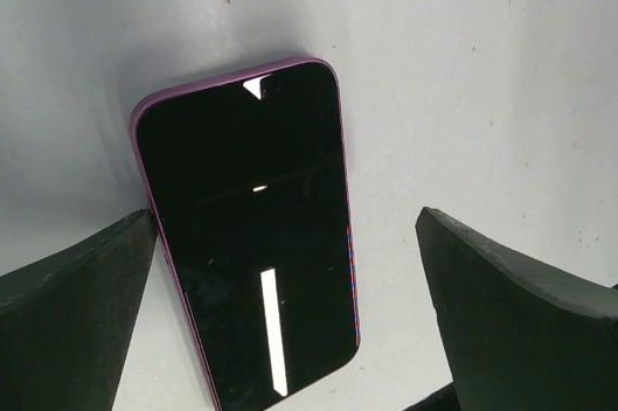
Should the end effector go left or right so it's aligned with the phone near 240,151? left
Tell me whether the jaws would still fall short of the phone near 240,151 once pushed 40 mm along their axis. no
